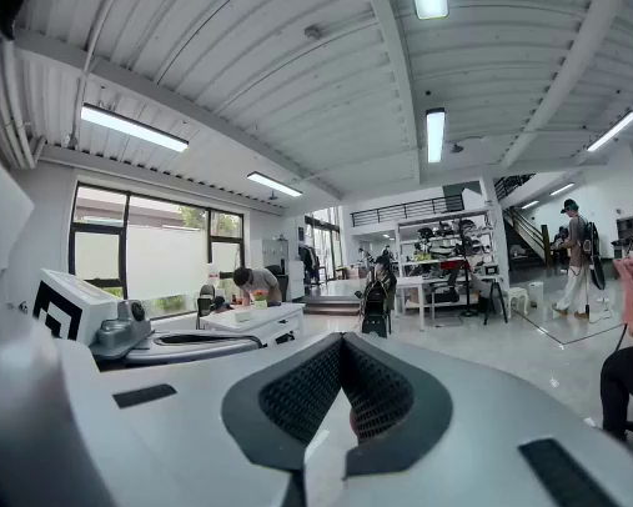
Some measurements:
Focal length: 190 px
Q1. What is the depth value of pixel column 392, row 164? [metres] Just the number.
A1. 3.08

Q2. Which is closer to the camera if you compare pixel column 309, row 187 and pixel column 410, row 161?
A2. pixel column 410, row 161

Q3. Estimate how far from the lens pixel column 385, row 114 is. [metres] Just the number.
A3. 1.82

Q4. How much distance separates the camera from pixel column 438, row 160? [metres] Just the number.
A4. 2.21

